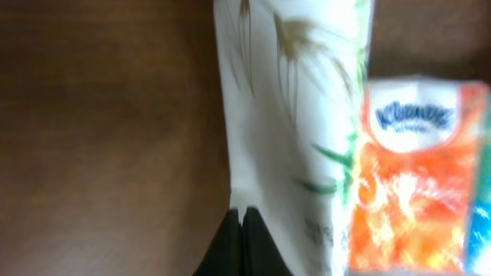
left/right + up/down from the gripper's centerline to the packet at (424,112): Right: 6.8cm and up: 2.5cm.
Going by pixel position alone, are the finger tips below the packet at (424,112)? Yes.
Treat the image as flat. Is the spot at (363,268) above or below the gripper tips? Below.
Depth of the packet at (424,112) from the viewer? 11.2cm.
